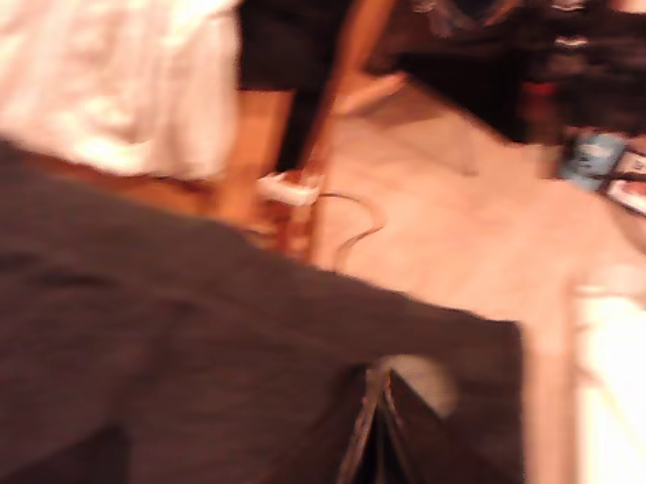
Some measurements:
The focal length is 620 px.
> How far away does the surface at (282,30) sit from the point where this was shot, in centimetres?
44.3
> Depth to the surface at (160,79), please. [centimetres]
48.3
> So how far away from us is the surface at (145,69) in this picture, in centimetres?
49.3
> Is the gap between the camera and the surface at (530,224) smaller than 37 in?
nope
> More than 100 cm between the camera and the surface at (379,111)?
yep
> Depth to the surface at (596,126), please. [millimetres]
317
